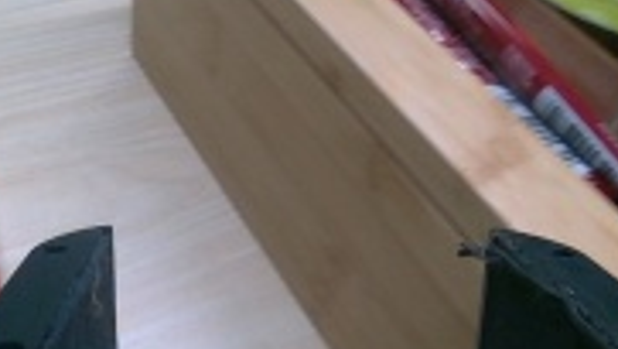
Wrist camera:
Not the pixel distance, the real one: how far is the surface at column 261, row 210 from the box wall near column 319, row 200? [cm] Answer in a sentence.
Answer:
The estimated distance from the box wall near column 319, row 200 to the surface at column 261, row 210 is 3.6 cm.
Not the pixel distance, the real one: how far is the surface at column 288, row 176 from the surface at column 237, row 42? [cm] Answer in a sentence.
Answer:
The estimated distance from the surface at column 237, row 42 to the surface at column 288, row 176 is 4.1 cm.
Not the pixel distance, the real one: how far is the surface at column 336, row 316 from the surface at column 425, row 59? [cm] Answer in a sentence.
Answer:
The estimated distance from the surface at column 425, row 59 to the surface at column 336, row 316 is 7.5 cm.
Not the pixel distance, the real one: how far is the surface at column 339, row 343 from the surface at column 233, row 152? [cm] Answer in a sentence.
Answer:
The estimated distance from the surface at column 233, row 152 to the surface at column 339, row 343 is 7.1 cm.
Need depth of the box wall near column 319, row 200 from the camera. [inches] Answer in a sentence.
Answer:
The box wall near column 319, row 200 has a depth from the camera of 7.9 in.
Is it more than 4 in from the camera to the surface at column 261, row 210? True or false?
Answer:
true
